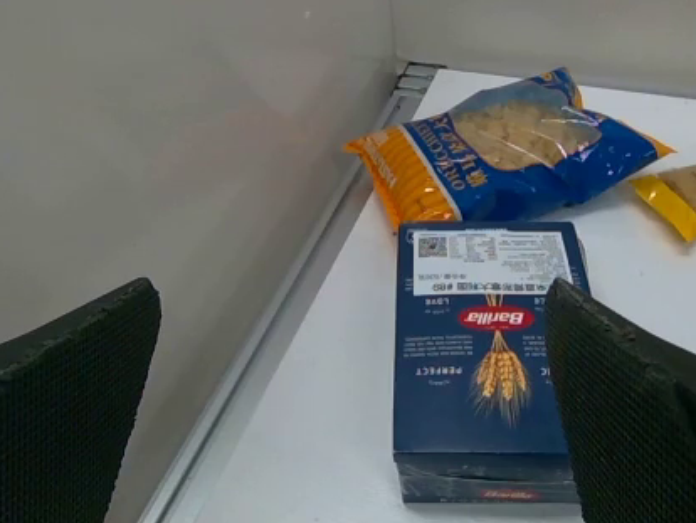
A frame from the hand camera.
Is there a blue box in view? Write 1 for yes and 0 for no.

1

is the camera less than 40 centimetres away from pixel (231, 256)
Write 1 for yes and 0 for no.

0

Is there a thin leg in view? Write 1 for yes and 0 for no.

0

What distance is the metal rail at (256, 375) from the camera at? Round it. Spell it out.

Fifty-five centimetres

